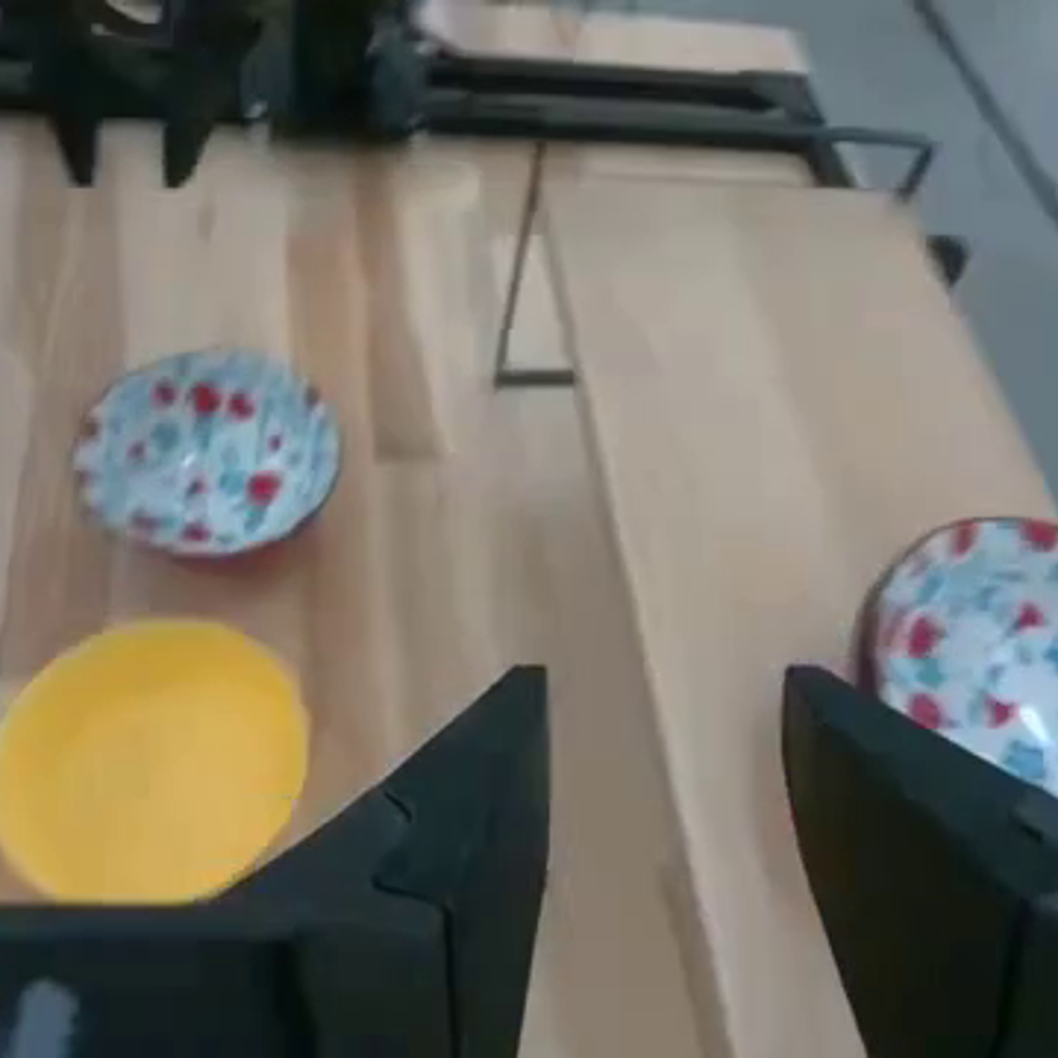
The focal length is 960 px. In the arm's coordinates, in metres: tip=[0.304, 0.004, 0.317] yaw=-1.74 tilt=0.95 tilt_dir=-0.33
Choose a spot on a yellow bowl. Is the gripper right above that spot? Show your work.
Yellow bowl: pixel (145, 765)
Where the gripper would land: (423, 1017)
Gap right in the image ≈ -0.129 m
Gap up in the image ≈ 0.096 m
Image right, in the arm's axes = (cos(yaw), sin(yaw)) = (cos(-1.74), sin(-1.74)) = (-0.168, -0.986)
Image up, in the arm's axes = (-sin(yaw), cos(yaw)) = (0.986, -0.168)
Move = gap right × image right + gap up × image up = -0.129 × (-0.168, -0.986) + 0.096 × (0.986, -0.168) = (0.116, 0.111) m
Goal = tip + move = (0.304, 0.004) + (0.116, 0.111) = (0.420, 0.115) m
Length of the move = √(0.116² + 0.111²) = 0.161 m
Lined up (within 0.02 m)? 0.161 ≥ 0.02, so no
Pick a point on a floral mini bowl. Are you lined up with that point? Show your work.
Floral mini bowl: pixel (210, 436)
Where the gripper would land: (423, 1017)
Gap right in the image ≈ -0.133 m
Gap up in the image ≈ 0.264 m
Image right, in the arm's axes = (cos(yaw), sin(yaw)) = (cos(-1.74), sin(-1.74)) = (-0.168, -0.986)
Image up, in the arm's axes = (-sin(yaw), cos(yaw)) = (0.986, -0.168)
Move = gap right × image right + gap up × image up = -0.133 × (-0.168, -0.986) + 0.264 × (0.986, -0.168) = (0.283, 0.087) m
Goal = tip + move = (0.304, 0.004) + (0.283, 0.087) = (0.587, 0.091) m
Length of the move = √(0.283² + 0.087²) = 0.296 m
Lined up (within 0.02 m)? 0.296 ≥ 0.02, so no
